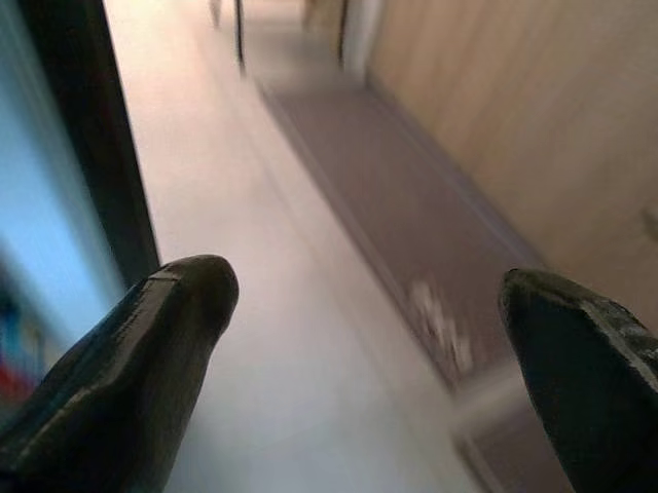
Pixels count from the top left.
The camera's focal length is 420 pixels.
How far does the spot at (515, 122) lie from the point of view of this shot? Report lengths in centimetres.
93.7
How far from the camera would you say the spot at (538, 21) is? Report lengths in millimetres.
844
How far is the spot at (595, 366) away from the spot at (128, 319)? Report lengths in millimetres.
76
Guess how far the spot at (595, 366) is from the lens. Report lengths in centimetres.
6.8
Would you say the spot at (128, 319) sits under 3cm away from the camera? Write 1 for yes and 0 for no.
0
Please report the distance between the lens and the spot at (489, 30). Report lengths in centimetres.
93.2
